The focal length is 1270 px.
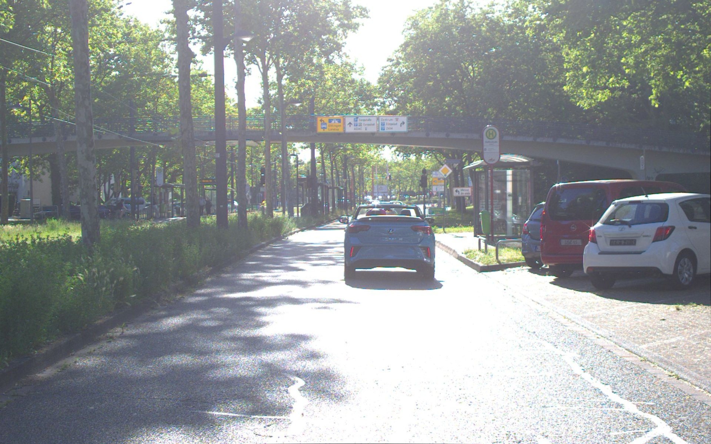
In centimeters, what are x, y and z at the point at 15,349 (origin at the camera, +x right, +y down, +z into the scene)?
(-291, 112, 1092)

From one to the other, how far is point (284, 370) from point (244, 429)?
2.87 m

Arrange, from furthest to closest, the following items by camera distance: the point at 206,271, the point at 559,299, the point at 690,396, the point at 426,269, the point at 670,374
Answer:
the point at 426,269, the point at 206,271, the point at 559,299, the point at 670,374, the point at 690,396

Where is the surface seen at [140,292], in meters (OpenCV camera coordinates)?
(-2.71, 0.94, 16.18)

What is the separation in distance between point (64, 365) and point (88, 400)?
197 cm

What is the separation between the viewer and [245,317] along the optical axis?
16.5 meters

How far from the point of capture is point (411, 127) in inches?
3077

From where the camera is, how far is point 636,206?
66.4 ft

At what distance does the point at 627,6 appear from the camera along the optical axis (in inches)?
1403

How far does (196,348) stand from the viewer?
13.0 meters

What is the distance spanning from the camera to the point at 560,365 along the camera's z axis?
12.0 metres

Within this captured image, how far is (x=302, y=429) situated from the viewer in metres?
8.75

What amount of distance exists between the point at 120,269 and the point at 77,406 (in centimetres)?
650

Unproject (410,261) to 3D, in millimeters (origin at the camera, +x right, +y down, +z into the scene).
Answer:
(1068, 813, 23565)

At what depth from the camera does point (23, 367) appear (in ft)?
34.3

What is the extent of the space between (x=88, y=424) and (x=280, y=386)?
2.24 metres

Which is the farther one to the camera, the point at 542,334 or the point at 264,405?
the point at 542,334

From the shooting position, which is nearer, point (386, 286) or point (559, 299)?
point (559, 299)

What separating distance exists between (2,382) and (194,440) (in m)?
2.16

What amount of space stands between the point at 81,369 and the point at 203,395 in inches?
76.4

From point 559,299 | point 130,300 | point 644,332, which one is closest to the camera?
point 644,332

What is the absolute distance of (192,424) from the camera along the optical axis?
8.76m
